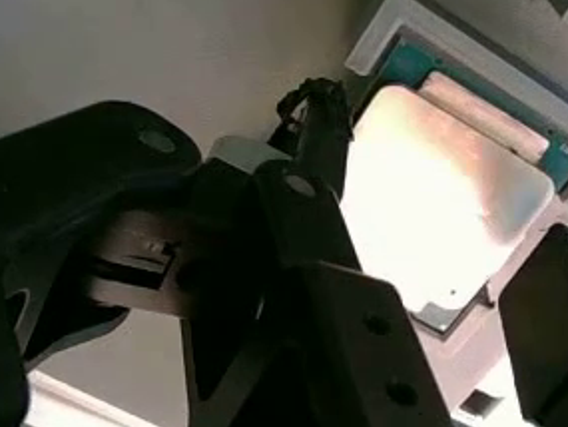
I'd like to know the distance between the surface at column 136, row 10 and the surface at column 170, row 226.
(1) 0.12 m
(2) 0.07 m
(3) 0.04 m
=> (2)
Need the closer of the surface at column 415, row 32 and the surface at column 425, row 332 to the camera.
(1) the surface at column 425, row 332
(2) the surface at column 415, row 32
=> (2)
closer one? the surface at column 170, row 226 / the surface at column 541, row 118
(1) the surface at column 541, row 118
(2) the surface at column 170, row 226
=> (2)
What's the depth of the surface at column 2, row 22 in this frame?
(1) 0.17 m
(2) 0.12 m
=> (1)
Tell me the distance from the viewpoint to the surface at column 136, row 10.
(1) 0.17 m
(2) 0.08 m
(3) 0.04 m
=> (1)
